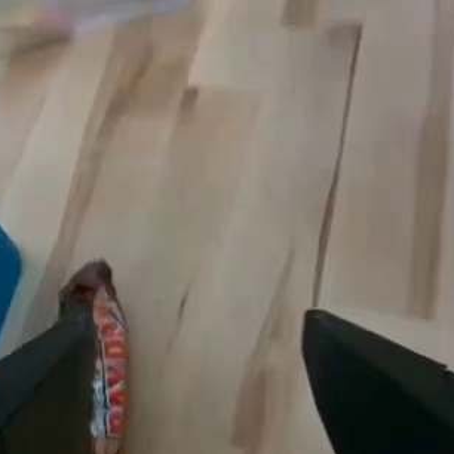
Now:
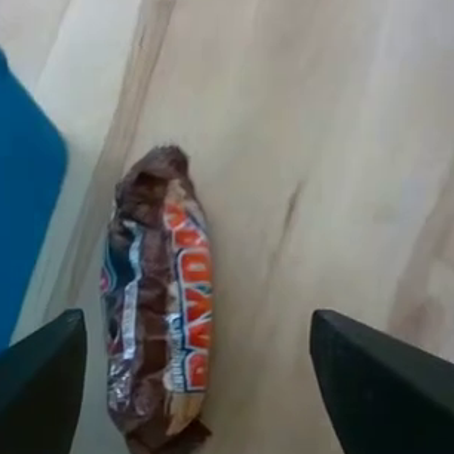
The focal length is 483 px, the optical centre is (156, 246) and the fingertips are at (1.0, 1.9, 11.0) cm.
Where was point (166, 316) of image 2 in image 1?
[94, 383]
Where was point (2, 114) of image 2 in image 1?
out of view
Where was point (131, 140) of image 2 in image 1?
[70, 254]
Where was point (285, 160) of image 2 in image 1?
[178, 272]
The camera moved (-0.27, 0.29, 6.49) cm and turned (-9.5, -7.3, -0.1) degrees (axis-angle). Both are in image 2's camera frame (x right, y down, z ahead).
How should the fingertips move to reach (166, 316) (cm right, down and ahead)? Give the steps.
Match in image 1: (94, 383)
Lens distortion: small
Without the rotation = (94, 383) rotated by (9.5, 7.3, 0.1) degrees = (157, 299)
Disparity in y = 299 - 316 = -17 px
Pixels from centre = 299 - 246 = 53 px
Depth = (focal length * move down - pixels from centre * move ahead) / disparity = (483 * 0.29 - 53 * 6.49) / (-17) = (140.07 - 343.97) / (-17) = -203.9 / (-17) = 12.0 cm
Right of the camera = (x - centre x) * depth / focal length = (166 - 156) * 12.0 / 483 = 0.2 cm
Down from the camera = (y - centre y) * depth / focal length = (316 - 246) * 12.0 / 483 = 1.7 cm
From the fingertips = (right, down, depth) - fingertips = (0.2, 1.7, 12.0) - (1.0, 1.9, 11.0) = (-0.8, -0.2, 1.0) cm
Between the fingers? maybe
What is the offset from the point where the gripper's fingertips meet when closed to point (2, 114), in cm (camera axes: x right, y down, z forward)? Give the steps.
Match in image 1: out of view, so can't triangulate
Depth by eye: about 14.9 cm
Right of the camera = (x - centre x) * depth / focal length = (2 - 156) * 14.9 / 483 = -4.8 cm
Down from the camera = (y - centre y) * depth / focal length = (114 - 246) * 14.9 / 483 = -4.1 cm
From the fingertips = (right, down, depth) - fingertips = (-4.8, -4.1, 14.9) - (1.0, 1.9, 11.0) = (-5.8, -6.0, 3.9) cm
Between the fingers? no
